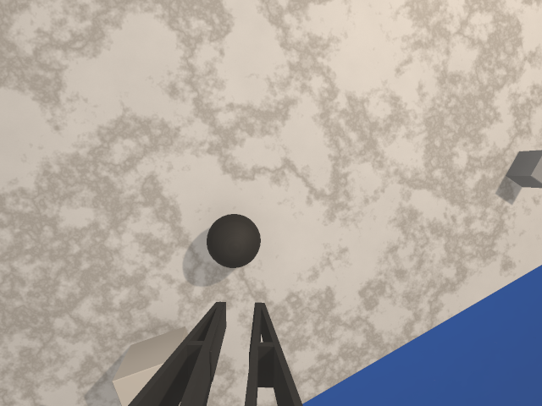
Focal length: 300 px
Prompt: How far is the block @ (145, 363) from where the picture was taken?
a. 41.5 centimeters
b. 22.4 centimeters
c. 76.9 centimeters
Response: b. 22.4 centimeters

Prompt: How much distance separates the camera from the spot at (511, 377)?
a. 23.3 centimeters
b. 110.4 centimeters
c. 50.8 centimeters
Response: b. 110.4 centimeters

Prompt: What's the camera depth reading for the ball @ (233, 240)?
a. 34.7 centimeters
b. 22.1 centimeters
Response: b. 22.1 centimeters

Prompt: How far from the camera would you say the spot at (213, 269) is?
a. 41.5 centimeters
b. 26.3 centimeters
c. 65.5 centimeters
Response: b. 26.3 centimeters

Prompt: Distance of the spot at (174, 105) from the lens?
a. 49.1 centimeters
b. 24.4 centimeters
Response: b. 24.4 centimeters

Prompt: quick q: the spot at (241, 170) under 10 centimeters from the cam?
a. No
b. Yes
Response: a. No

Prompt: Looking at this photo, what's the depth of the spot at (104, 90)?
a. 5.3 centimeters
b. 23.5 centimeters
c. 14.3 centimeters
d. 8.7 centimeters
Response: b. 23.5 centimeters

